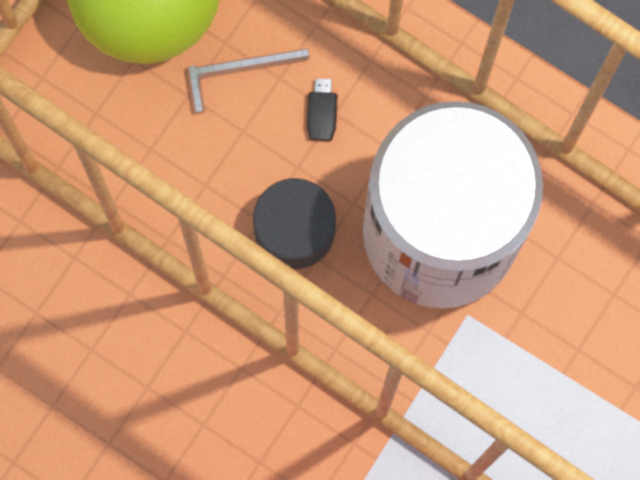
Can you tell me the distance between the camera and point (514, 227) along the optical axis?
2.912 ft

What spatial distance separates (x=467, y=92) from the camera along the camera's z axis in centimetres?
100.4

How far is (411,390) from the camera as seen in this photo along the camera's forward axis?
0.985m

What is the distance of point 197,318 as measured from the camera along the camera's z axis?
99.1 cm

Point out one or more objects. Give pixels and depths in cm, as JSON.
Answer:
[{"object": "plug", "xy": [322, 111], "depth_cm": 100.3}, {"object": "can", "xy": [450, 203], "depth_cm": 88.9}]

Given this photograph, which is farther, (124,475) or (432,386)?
(124,475)

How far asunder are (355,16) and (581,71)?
0.699 m

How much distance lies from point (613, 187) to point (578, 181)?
0.062ft

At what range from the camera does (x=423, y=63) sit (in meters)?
1.007

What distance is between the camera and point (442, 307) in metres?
0.985

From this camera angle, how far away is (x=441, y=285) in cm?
92.6

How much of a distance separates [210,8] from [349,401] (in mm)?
194

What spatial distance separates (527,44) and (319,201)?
0.745 m

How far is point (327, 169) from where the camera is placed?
1.005 meters

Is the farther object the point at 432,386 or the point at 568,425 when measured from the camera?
the point at 568,425

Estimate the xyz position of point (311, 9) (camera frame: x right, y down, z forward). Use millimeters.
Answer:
(-4, -112, 1020)

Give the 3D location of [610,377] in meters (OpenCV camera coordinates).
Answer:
(0.137, 0.065, 0.987)
